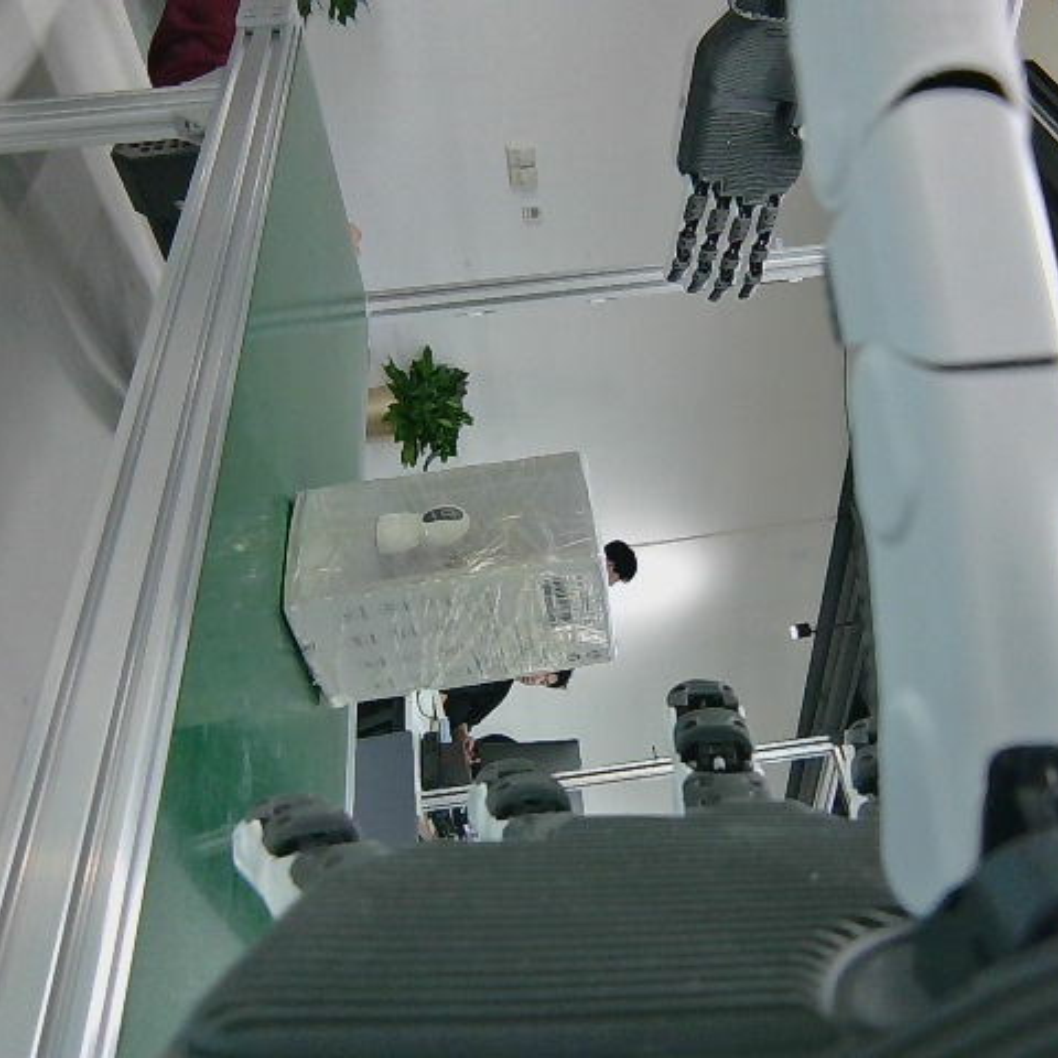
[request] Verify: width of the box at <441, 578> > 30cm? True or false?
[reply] false
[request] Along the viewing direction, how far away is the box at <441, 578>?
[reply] 615mm
